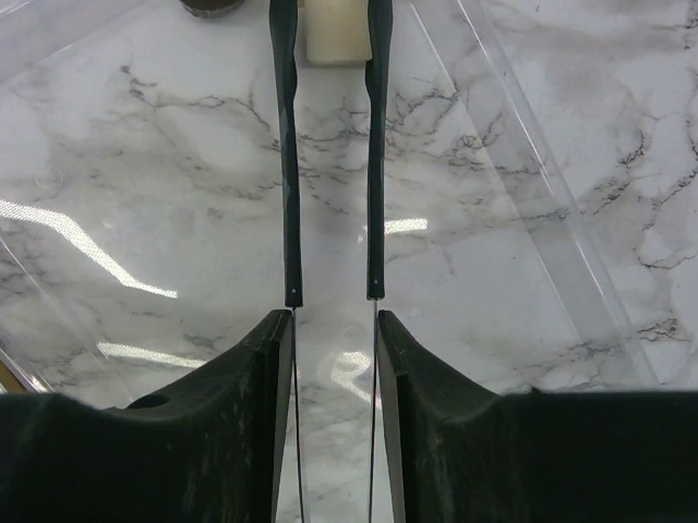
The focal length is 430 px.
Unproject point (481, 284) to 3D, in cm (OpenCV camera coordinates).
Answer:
(6.6, 1.0, 21.7)

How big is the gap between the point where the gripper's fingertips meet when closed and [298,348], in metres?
0.07

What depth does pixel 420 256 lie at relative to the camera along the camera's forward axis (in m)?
0.21

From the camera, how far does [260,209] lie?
0.20 m

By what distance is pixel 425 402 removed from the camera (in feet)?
0.23

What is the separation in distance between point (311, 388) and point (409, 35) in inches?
6.84

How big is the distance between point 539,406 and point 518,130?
0.20 m

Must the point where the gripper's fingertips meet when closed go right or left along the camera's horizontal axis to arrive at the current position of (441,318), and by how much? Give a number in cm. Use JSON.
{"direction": "right", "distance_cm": 5.1}

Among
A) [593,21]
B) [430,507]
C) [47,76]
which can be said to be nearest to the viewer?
[430,507]

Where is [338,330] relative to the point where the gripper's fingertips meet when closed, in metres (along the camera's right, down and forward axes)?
(-0.001, 0.013, 0.061)

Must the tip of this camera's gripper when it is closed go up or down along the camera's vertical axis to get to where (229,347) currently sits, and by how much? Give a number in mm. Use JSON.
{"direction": "down", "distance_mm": 20}

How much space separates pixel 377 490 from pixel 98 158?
8.37 inches

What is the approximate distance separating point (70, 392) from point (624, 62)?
31.1cm

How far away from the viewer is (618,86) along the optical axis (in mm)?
211

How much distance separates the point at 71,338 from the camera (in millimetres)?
193

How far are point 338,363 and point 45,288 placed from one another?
0.14 metres

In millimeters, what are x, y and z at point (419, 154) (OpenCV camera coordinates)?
(32, -52, 202)

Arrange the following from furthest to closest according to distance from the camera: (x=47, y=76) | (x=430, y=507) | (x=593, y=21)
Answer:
(x=593, y=21)
(x=47, y=76)
(x=430, y=507)

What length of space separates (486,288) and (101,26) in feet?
0.69

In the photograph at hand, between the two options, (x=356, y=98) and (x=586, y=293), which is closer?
(x=356, y=98)

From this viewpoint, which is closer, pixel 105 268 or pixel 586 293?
pixel 105 268

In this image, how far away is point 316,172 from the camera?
19.7 centimetres

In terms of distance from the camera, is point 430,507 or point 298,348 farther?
point 298,348

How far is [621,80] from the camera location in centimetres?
21.1

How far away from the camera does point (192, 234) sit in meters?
0.19

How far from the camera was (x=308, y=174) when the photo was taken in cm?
19.7

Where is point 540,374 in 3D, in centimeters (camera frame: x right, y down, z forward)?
(10.2, 5.9, 23.0)
